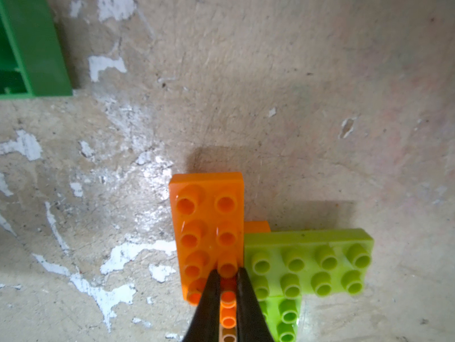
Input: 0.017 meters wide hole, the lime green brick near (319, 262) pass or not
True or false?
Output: false
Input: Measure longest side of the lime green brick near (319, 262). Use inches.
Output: 2.4 inches
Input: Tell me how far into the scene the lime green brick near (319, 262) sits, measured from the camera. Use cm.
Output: 9.2 centimeters
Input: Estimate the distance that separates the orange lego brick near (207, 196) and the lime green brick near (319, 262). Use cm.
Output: 6.2 centimeters
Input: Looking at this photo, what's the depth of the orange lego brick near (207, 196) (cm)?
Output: 8.3 centimeters
